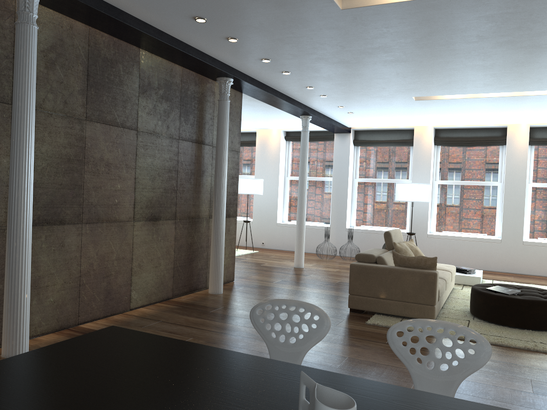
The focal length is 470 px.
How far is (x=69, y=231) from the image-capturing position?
448 centimetres

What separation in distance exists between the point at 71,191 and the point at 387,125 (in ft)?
24.7

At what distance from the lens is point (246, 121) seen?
35.0 ft

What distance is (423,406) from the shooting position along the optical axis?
146cm

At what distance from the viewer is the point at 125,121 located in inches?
199

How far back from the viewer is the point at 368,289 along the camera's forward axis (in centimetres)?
557

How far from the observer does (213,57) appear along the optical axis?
5.74 meters

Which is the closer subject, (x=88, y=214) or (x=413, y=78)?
(x=88, y=214)

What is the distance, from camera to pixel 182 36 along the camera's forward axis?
502 centimetres

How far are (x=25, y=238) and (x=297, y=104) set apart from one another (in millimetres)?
5375

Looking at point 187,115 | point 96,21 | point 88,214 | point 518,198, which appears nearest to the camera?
point 96,21

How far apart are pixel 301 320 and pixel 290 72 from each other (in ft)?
15.1

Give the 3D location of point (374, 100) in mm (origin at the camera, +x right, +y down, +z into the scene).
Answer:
(1649, -1719, 7759)

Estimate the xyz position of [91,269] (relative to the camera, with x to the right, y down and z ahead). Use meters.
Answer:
(-1.82, 0.65, 4.74)

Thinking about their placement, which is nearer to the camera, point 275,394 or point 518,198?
point 275,394

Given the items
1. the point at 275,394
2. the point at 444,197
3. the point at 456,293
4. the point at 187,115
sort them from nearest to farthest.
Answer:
the point at 275,394 → the point at 187,115 → the point at 456,293 → the point at 444,197

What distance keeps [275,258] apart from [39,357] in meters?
8.56

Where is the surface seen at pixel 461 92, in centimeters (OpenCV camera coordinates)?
(277, -165, 696)

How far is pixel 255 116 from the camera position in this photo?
9.95 metres

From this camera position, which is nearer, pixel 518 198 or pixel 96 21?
pixel 96 21

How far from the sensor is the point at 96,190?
187 inches

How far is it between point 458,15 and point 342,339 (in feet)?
10.3

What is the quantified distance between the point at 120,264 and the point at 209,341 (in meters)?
1.45
